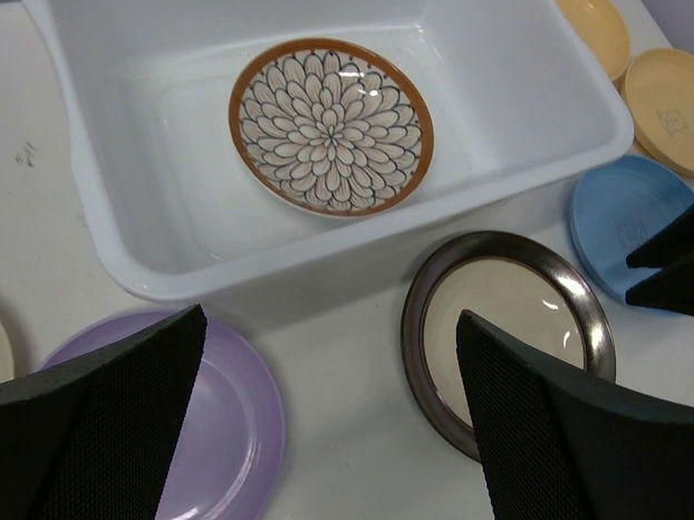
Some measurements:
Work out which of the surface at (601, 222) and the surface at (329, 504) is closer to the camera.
surface at (329, 504)
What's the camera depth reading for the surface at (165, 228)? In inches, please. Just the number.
15.4
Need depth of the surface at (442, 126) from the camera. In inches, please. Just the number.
19.8
